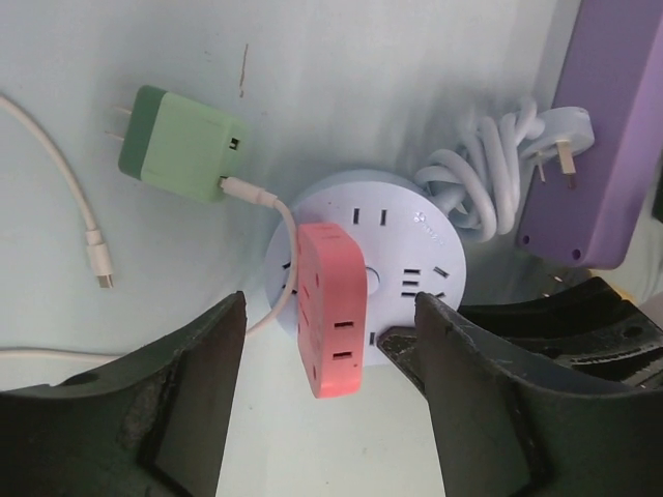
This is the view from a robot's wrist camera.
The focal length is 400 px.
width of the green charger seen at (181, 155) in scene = 4.7 cm.
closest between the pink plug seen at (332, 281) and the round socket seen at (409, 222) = The pink plug.
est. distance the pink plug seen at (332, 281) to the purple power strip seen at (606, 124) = 17.2 cm.
